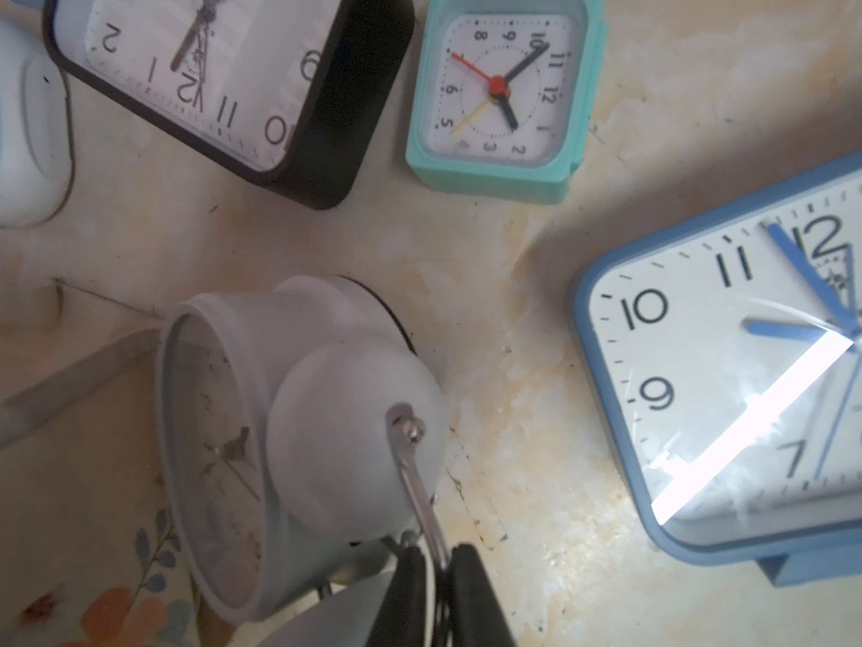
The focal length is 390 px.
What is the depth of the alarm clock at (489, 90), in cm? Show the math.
Actual size ~ 6.2 cm
Opposite edges: (417, 80), (592, 106)
Size in the image = sqrt((592 - 417)**2 + (106 - 80)**2) = 177 px
Distance = focal length * actual size / size in the image = 390 * 6.2 / 177 = 13.7 cm
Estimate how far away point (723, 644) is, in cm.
15.9
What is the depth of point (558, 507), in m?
0.172
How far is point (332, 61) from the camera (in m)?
0.140
